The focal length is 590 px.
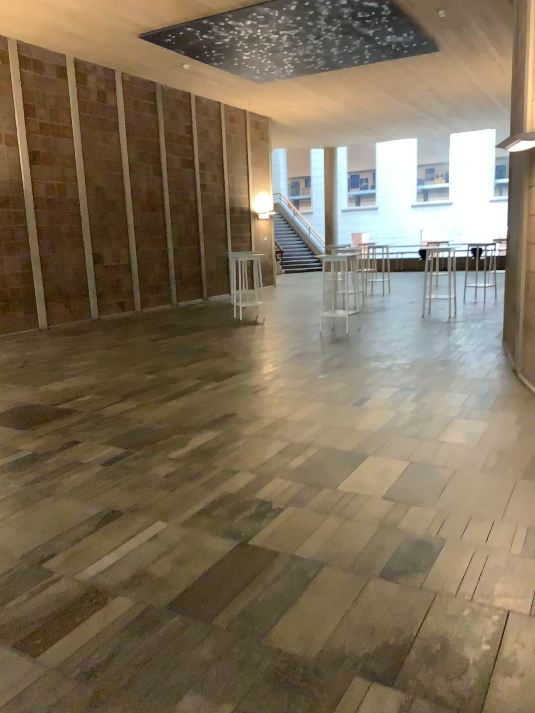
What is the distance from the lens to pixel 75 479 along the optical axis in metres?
3.76

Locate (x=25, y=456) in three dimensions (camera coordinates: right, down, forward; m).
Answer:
(-1.71, 0.72, 4.15)

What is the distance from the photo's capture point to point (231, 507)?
333 cm

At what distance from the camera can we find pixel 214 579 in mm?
2627

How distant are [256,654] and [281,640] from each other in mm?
117

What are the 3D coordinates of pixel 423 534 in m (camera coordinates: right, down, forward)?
(0.77, 0.90, 2.95)

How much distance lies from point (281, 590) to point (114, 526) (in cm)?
106

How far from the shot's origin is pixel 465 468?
3.74 m

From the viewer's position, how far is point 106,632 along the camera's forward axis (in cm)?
229

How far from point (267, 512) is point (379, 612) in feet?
3.31

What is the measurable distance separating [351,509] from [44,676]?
1.72m

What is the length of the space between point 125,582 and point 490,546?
1707mm

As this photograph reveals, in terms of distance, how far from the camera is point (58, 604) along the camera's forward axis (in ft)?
8.13

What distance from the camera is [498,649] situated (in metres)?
2.13

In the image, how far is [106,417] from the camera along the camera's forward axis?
4922 millimetres

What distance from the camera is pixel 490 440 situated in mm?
4191

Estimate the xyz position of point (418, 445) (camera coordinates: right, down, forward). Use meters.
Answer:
(1.05, 0.64, 4.16)
